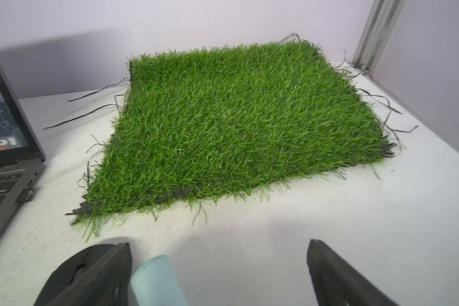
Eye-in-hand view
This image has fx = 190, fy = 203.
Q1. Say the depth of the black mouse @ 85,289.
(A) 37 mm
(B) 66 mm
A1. (B)

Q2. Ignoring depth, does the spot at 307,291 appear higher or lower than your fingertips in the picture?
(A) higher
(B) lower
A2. (B)

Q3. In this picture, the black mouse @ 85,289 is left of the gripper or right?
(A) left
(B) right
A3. (A)

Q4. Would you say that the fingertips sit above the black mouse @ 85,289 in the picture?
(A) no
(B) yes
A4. (B)

